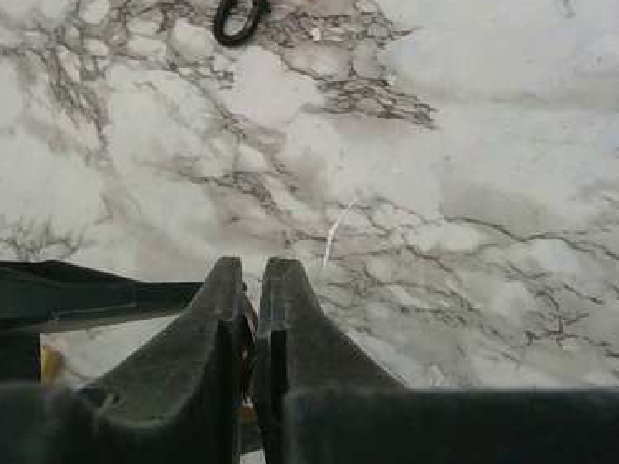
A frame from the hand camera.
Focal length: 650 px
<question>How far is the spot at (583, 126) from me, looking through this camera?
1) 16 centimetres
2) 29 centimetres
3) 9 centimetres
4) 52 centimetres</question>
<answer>2</answer>
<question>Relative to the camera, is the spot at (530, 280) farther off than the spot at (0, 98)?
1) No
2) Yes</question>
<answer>1</answer>
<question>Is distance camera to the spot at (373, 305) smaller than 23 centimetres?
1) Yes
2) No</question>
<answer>2</answer>
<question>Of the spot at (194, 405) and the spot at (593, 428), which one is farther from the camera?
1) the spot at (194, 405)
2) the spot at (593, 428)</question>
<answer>1</answer>
